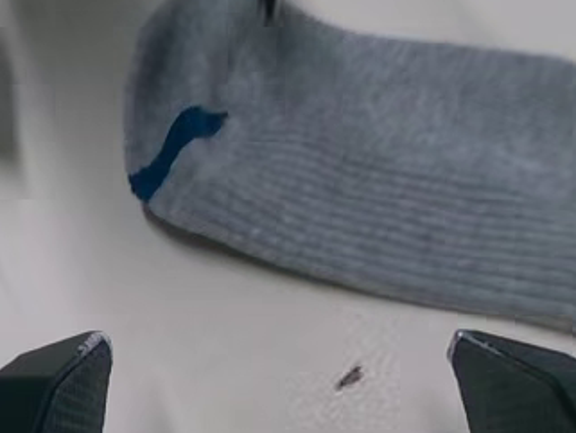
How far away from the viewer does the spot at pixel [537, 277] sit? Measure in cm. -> ~16.0 cm
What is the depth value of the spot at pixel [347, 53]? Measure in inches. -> ~7.8 in
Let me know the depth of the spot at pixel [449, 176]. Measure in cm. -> ~17.5 cm
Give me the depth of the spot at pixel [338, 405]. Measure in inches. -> ~5.5 in
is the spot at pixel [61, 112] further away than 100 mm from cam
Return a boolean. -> True
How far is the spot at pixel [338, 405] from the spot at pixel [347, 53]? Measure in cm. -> ~10.0 cm
